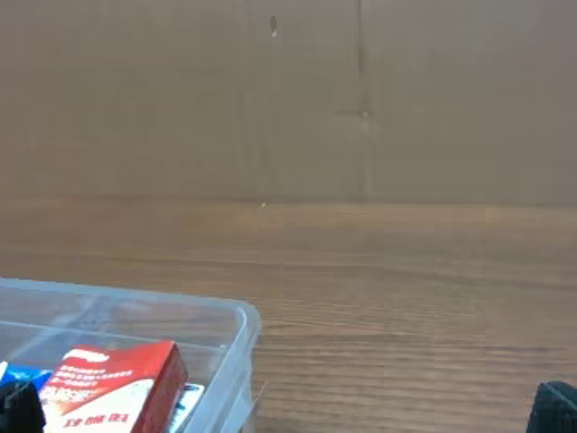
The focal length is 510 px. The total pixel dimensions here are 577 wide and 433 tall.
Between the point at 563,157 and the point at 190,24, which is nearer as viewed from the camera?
the point at 563,157

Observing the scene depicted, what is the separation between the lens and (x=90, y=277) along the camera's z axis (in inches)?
21.17

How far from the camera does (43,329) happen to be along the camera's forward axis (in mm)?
341

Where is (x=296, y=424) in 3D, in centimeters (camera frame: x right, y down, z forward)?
(0.5, 13.6, 33.3)

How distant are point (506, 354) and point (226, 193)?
423 millimetres

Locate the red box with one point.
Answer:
[105, 403]

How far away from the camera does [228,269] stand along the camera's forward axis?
528mm

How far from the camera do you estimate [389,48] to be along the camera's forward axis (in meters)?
0.566

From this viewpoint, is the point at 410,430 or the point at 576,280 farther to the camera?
the point at 576,280

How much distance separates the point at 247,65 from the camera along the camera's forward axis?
0.613 m

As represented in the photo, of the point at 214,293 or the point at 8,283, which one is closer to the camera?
the point at 8,283

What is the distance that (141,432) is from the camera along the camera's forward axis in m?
0.247

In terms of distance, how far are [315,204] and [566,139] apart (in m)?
0.292

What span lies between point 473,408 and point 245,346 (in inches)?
6.69

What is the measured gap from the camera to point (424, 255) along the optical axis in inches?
20.36

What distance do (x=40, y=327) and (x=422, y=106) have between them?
44.7 centimetres

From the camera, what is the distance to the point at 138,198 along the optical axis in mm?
735

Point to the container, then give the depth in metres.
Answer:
[233,354], 0.248 metres

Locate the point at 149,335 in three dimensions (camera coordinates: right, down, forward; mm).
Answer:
(-86, 74, 314)
